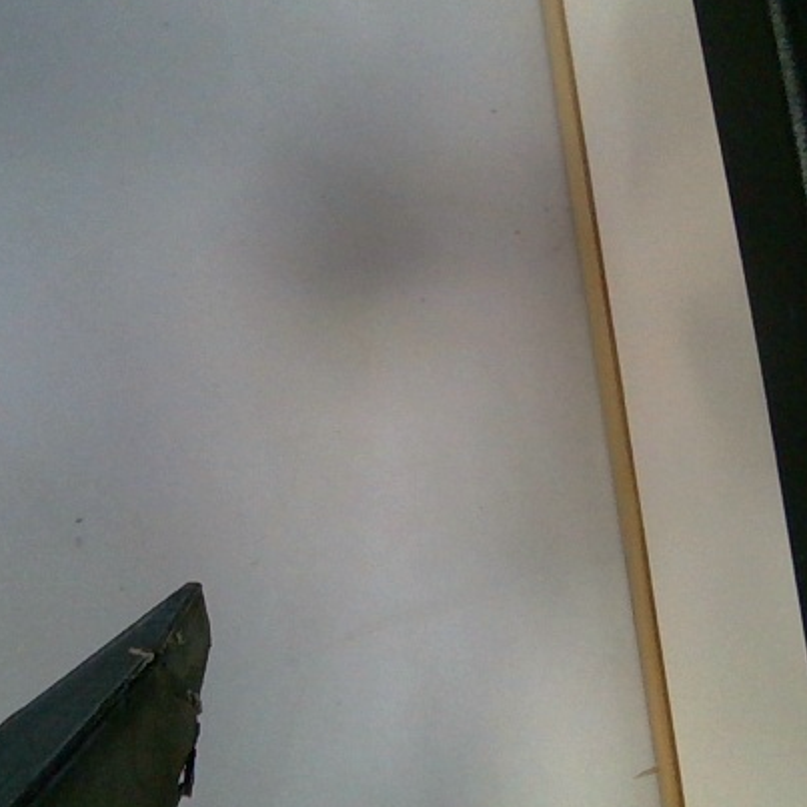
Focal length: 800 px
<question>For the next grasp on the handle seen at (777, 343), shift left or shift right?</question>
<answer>Right.</answer>
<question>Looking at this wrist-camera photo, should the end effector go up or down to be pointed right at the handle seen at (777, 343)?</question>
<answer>Up.</answer>
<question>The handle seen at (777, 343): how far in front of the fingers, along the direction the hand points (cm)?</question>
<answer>Roughly 0.7 centimetres.</answer>
